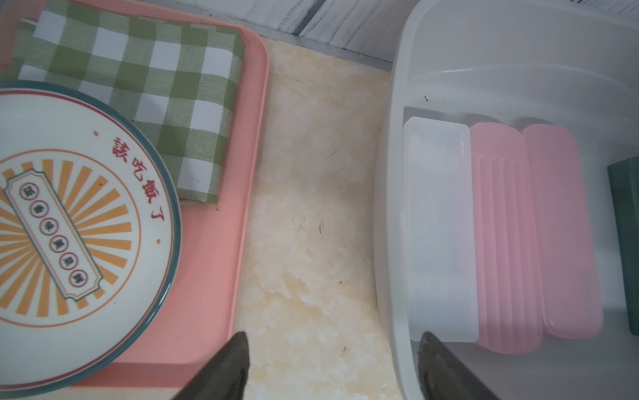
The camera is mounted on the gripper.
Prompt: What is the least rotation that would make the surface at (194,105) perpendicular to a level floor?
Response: 83°

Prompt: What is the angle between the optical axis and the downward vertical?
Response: 14°

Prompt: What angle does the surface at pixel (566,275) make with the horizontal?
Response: 3°

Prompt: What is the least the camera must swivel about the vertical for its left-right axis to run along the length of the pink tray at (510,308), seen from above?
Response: 86°

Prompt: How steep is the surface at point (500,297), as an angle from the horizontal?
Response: 2°

